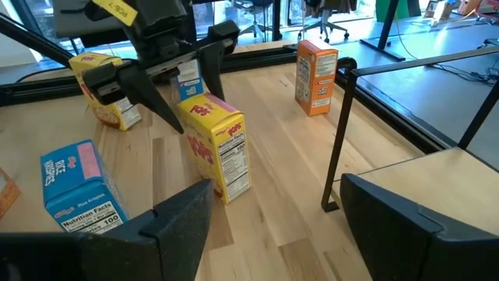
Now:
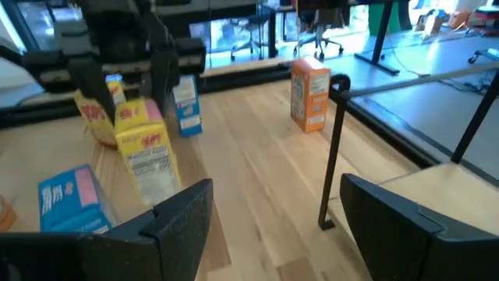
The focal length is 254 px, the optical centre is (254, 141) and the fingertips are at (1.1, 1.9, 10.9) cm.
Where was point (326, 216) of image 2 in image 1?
[329, 198]
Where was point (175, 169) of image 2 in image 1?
[179, 148]
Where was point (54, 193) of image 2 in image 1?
[57, 167]
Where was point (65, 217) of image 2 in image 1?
[68, 190]
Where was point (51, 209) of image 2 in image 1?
[54, 181]
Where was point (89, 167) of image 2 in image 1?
[91, 142]
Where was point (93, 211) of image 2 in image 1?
[96, 184]
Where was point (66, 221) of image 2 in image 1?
[69, 193]
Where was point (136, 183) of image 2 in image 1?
[139, 158]
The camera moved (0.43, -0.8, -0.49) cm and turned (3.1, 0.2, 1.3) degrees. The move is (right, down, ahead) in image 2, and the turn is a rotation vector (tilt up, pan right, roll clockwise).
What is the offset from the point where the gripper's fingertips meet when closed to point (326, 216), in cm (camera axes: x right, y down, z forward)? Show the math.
Match in image 1: (329, 198)
Lens distortion: small
Without the rotation = (329, 198) rotated by (-3.1, -0.2, -1.3) degrees = (330, 211)
Parallax in y = 211 − 216 = -5 px, too small to triangulate
Estimated depth ≈ 32.5 cm
Right of the camera = (x − centre x) × depth ÷ focal length = (326 − 254) × 32.5 ÷ 254 = 9.2 cm
Down from the camera = (y − centre y) × depth ÷ focal length = (216 − 141) × 32.5 ÷ 254 = 9.6 cm
Offset = (right, down, depth) − fingertips = (9.2, 9.6, 32.5) − (1.1, 1.9, 10.9) = (8.1, 7.7, 21.6) cm
Would the fingertips close on that exact spot? no
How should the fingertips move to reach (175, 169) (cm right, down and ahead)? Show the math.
Match in image 1: (179, 148)
Lens distortion: small
Without the rotation = (179, 148) rotated by (-3.1, -0.2, -1.3) degrees = (178, 164)
Parallax in y = 164 − 169 = -5 px, too small to triangulate
Estimated depth ≈ 25.4 cm
Right of the camera = (x − centre x) × depth ÷ focal length = (175 − 254) × 25.4 ÷ 254 = -7.9 cm
Down from the camera = (y − centre y) × depth ÷ focal length = (169 − 141) × 25.4 ÷ 254 = 2.8 cm
Offset = (right, down, depth) − fingertips = (-7.9, 2.8, 25.4) − (1.1, 1.9, 10.9) = (-9.0, 0.9, 14.5) cm
Would the fingertips close on that exact spot? no
